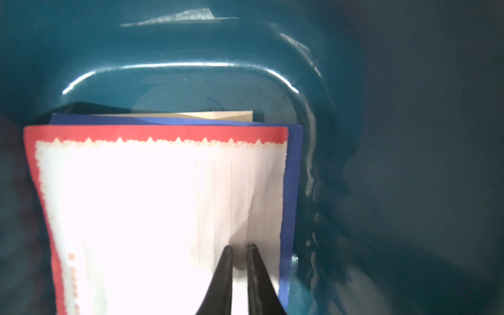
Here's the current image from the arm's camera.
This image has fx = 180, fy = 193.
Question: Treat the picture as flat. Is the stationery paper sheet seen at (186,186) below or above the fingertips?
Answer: above

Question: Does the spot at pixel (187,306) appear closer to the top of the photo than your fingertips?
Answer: no

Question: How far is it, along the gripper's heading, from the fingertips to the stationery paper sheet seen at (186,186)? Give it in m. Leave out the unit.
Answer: 0.011

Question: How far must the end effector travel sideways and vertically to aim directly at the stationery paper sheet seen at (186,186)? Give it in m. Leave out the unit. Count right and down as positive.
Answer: -0.029, -0.034

